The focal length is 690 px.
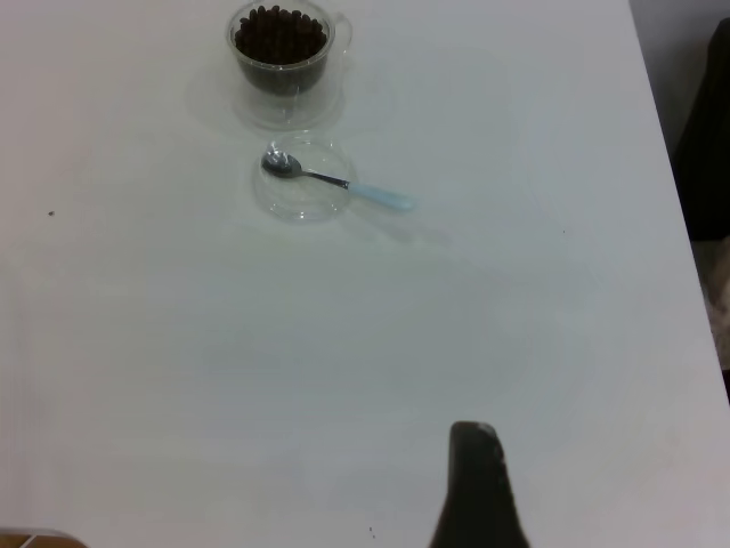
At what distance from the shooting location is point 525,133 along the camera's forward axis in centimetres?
61.1

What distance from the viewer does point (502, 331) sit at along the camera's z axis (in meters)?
0.51

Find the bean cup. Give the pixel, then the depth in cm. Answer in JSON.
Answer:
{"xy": [277, 46], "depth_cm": 56.8}

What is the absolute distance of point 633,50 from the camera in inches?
26.26

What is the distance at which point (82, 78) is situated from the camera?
0.63 metres

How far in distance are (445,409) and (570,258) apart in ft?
0.54

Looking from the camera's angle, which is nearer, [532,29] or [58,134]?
[58,134]

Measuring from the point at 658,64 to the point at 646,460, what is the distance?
0.72 meters

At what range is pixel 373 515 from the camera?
44.4 cm

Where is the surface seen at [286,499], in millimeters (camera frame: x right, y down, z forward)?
(-46, 140, 447)

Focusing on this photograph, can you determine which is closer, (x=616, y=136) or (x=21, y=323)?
(x=21, y=323)

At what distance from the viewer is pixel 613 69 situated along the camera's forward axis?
0.65 metres

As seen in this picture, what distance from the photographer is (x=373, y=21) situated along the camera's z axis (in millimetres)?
677

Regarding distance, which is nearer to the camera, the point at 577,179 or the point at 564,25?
the point at 577,179

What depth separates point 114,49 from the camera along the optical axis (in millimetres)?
645

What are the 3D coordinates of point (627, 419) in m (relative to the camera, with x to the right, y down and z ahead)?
(0.185, 0.096, 0.481)

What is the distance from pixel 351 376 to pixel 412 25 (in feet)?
1.21

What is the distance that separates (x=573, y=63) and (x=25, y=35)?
51.1cm
